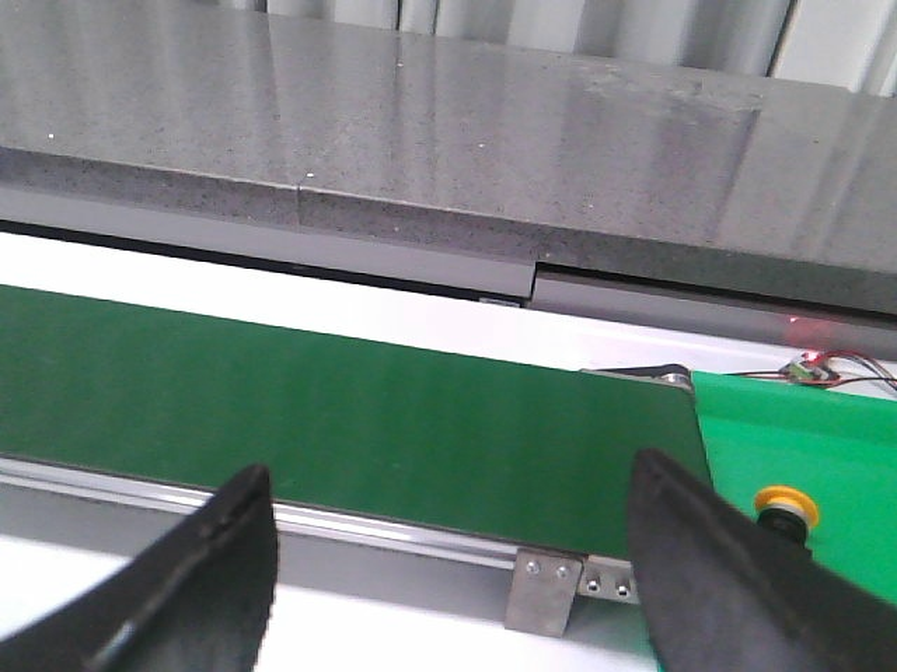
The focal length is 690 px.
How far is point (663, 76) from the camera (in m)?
1.038
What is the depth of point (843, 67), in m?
1.071
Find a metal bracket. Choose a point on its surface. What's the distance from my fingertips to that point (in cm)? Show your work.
Where the fingertips would meet: at (461, 508), depth ≈ 11.7 cm
Metal bracket: at (547, 577), depth ≈ 36.1 cm
Forward = object depth − fingertip depth = 36.1 − 11.7 = 24.4 cm
Right of the fingertips ≈ 5.1 cm
Down from the fingertips ≈ 10.2 cm
Straight-line distance = √(forward² + right² + down²) = √(24.4² + 5.1² + 10.2²) = 26.9 cm
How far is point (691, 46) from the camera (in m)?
1.116
